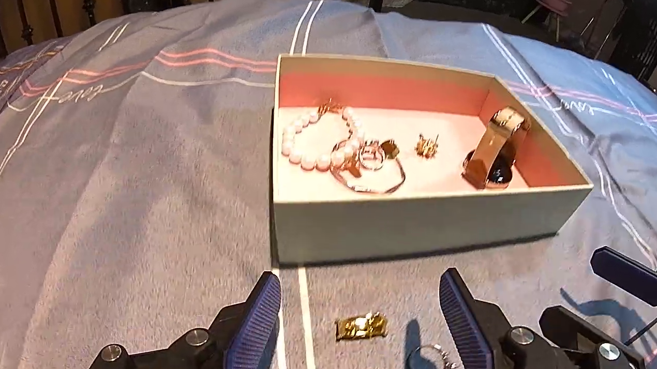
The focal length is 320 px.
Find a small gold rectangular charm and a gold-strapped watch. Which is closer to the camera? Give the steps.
Small gold rectangular charm: pixel (360, 326), depth ≈ 14.0 cm
Gold-strapped watch: pixel (493, 154), depth ≈ 20.5 cm
Comparison: 14.0 < 20.5
Closer: small gold rectangular charm
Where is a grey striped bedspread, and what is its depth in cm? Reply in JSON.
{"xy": [103, 181], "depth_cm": 17.0}
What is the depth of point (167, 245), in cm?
15.2
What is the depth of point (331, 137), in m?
0.237
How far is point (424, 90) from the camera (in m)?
0.269
